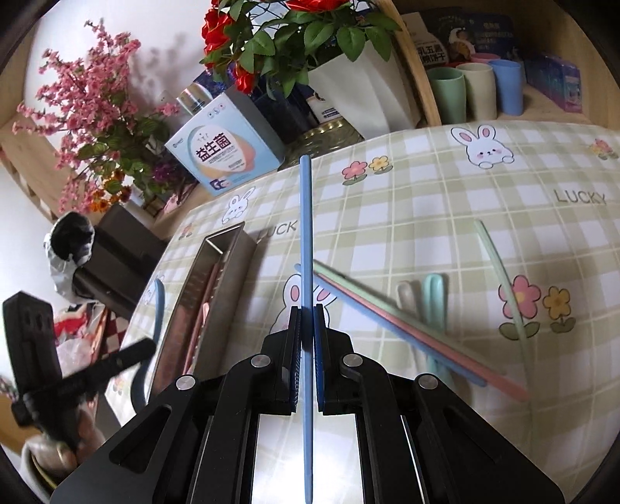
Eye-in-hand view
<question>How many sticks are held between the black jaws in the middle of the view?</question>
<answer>One stick is held between the jaws.</answer>
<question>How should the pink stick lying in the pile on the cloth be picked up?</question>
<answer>Grip its free end gently and lift slowly.</answer>
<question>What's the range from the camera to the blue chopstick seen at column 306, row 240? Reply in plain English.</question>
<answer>The blue chopstick seen at column 306, row 240 sits 126 mm from the camera.</answer>
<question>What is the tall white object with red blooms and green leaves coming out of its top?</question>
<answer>It is a flower pot.</answer>
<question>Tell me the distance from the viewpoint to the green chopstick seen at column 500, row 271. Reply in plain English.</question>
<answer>Relative to the camera, the green chopstick seen at column 500, row 271 sits at a depth of 152 mm.</answer>
